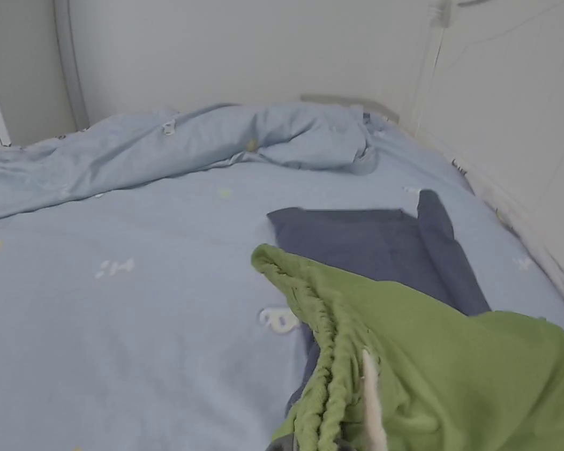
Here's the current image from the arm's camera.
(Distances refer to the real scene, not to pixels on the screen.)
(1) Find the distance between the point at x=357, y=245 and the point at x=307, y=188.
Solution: approximately 19.2 cm
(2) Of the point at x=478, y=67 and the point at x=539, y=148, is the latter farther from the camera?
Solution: no
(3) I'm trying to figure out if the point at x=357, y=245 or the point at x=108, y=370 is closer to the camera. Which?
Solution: the point at x=108, y=370
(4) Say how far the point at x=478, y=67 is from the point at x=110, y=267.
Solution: approximately 85.7 cm
